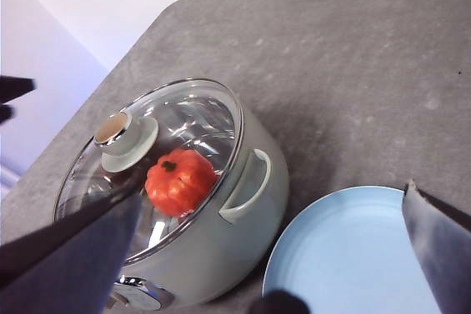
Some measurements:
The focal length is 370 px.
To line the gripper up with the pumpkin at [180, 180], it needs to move 10 cm left.
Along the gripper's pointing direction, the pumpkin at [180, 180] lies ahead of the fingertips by 25 cm.
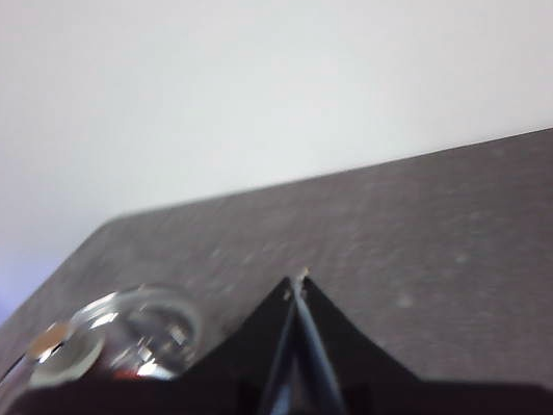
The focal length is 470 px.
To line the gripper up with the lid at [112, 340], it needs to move 20 cm left.
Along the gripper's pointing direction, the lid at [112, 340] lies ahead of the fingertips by 30 cm.
